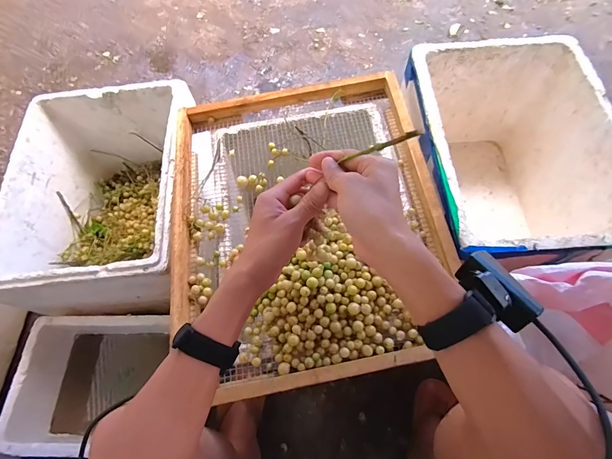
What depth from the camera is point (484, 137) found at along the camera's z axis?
0.924m

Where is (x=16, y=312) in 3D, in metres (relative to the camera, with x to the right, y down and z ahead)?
(-0.713, 0.207, 0.857)

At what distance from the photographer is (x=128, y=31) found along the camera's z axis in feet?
4.181

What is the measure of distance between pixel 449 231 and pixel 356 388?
0.415m

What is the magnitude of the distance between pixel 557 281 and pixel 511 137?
608mm

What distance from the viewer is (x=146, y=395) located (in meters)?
0.306

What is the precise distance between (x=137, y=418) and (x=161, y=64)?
1.236m

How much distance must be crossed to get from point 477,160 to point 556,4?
0.797 m

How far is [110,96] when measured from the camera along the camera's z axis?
0.815 metres

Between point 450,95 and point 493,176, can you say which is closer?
point 450,95

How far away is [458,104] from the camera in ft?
2.729

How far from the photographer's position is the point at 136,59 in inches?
47.99

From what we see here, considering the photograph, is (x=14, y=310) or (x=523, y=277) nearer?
(x=523, y=277)

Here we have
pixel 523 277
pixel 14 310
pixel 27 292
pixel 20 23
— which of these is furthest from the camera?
pixel 20 23

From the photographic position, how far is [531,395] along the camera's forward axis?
0.221m

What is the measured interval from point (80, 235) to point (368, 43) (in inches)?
43.18

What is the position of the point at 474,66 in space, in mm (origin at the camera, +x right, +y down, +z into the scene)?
(375, -360, 737)

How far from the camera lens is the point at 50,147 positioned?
2.685ft

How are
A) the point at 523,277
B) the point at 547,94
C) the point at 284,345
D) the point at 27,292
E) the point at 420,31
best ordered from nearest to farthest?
the point at 523,277, the point at 284,345, the point at 27,292, the point at 547,94, the point at 420,31

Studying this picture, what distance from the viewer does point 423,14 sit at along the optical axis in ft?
4.025

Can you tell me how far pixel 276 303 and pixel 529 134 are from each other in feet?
2.505

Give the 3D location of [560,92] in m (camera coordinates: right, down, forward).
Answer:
(0.573, -0.307, 0.737)

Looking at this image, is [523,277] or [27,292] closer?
[523,277]
